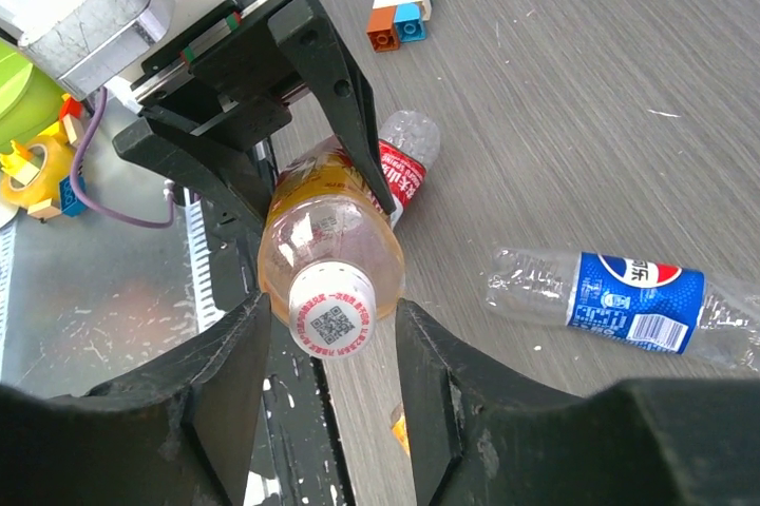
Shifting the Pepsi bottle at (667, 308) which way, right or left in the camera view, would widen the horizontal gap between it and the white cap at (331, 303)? Right.
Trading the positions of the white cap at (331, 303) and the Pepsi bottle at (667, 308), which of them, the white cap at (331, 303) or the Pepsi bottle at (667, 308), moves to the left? The Pepsi bottle.
